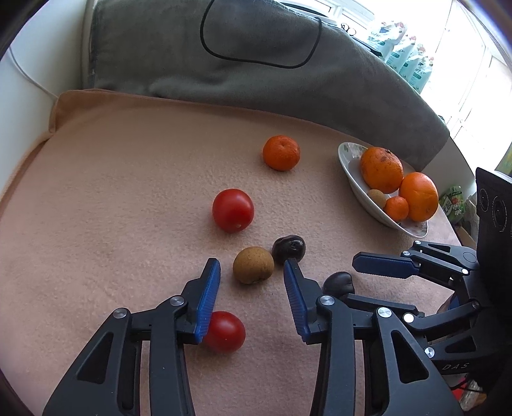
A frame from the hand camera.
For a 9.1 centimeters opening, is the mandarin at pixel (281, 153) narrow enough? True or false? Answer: true
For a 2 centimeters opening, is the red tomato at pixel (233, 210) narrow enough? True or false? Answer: false
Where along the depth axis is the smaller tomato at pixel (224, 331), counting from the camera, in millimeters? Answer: 84 millimeters
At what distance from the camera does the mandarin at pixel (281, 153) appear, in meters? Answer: 0.195 meters
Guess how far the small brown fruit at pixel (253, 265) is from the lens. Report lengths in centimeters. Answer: 11.6 centimeters
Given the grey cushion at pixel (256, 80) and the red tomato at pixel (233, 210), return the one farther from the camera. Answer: the grey cushion
